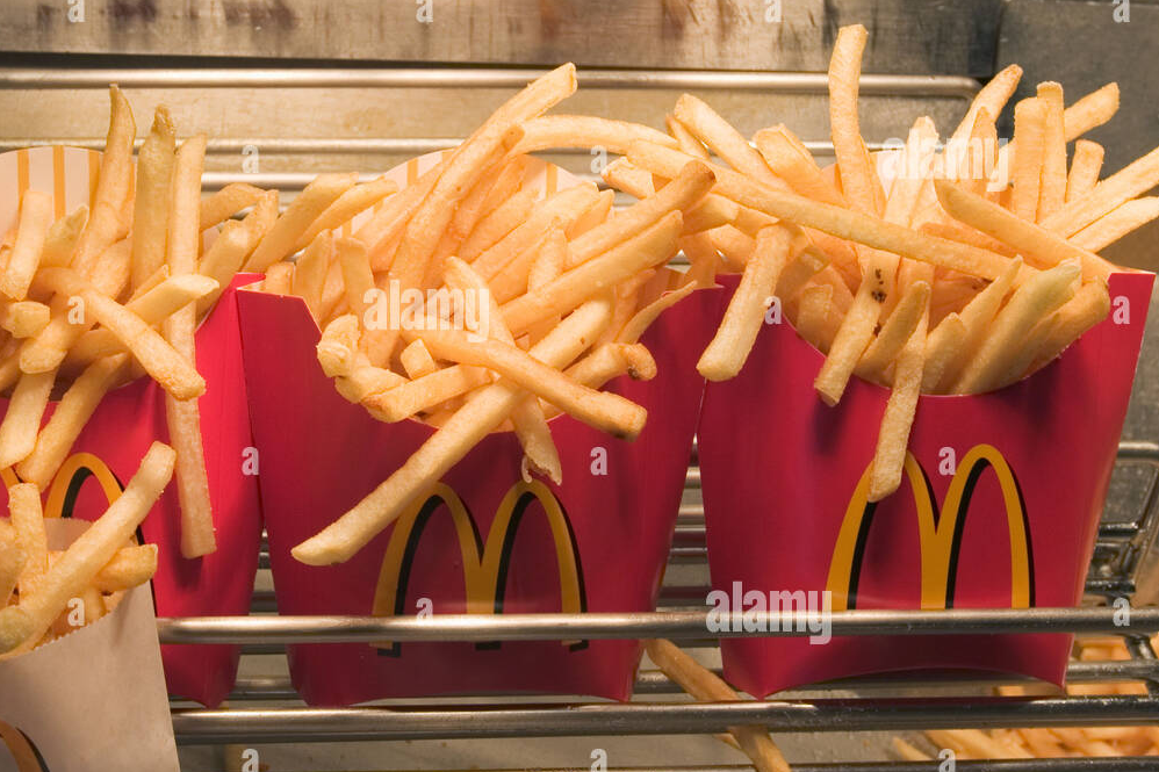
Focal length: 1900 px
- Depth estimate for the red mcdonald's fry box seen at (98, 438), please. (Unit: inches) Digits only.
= 18.3
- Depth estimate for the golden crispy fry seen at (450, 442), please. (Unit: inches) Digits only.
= 17.2
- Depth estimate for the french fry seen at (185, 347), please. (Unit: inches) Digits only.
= 18.1
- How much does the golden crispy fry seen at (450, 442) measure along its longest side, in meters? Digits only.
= 0.092
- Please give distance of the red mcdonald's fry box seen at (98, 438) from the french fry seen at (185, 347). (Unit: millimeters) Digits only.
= 32
